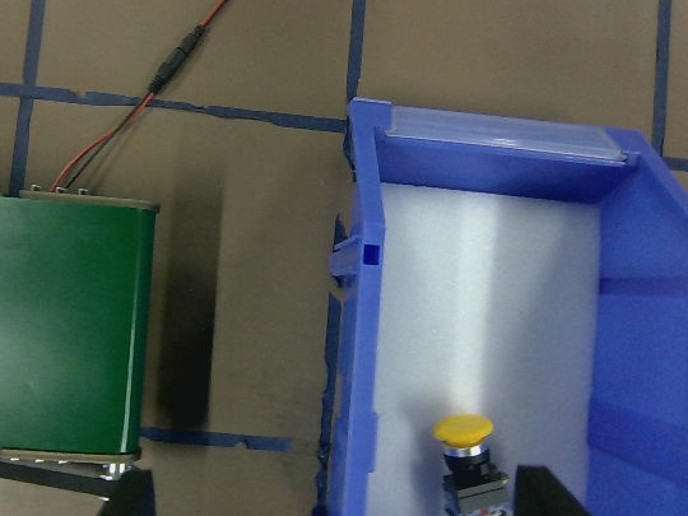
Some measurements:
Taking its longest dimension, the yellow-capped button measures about 37mm.
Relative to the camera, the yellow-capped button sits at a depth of 383mm.
